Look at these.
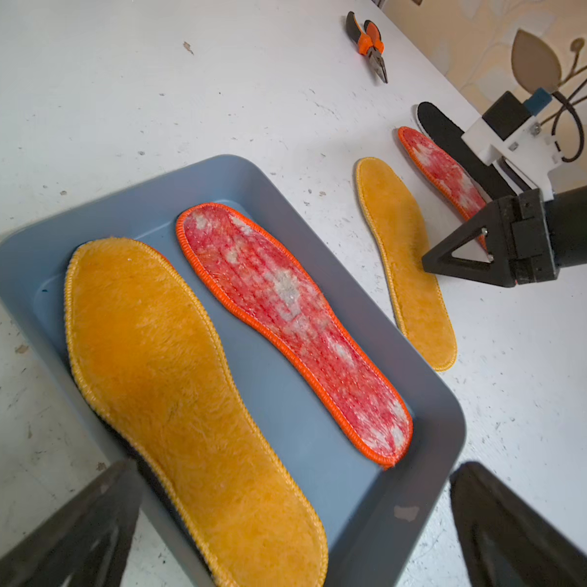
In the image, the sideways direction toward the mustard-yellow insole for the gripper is right.
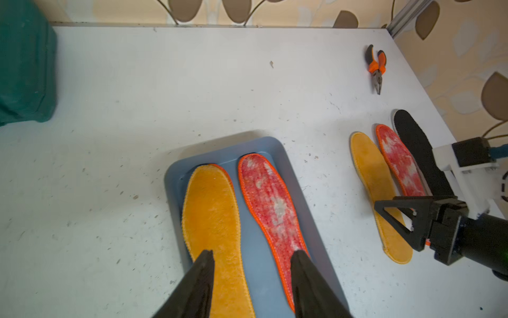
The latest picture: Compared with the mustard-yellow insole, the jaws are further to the left in the image.
